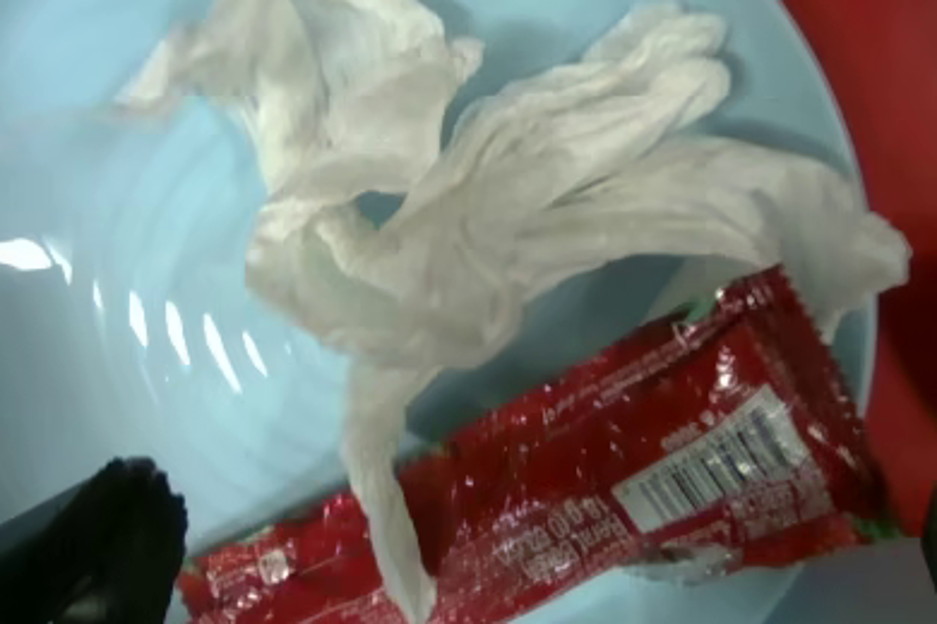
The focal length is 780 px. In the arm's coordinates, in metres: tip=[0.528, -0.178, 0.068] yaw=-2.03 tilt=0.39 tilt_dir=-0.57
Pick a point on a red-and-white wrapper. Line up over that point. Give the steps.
Red-and-white wrapper: pixel (683, 452)
Spot straight below the gripper: (536, 400)
Offset right in the image ≈ 0.025 m
Offset up in the image ≈ -0.008 m
Image right, in the arm's axes = (cos(yaw), sin(yaw)) = (cos(-2.03), sin(-2.03)) = (-0.443, -0.896)
Image up, in the arm's axes = (-sin(yaw), cos(yaw)) = (0.896, -0.443)
Move = offset right × image right + offset up × image up = 0.025 × (-0.443, -0.896) + (-0.008) × (0.896, -0.443) = (-0.018, -0.019) m
Goal = tip + move = (0.528, -0.178) + (-0.018, -0.019) = (0.510, -0.197) m
Distance to move = √((-0.018)² + (-0.019)²) = 0.026 m
Lined up before the move (within 0.02 m)? 0.026 ≥ 0.02, so no
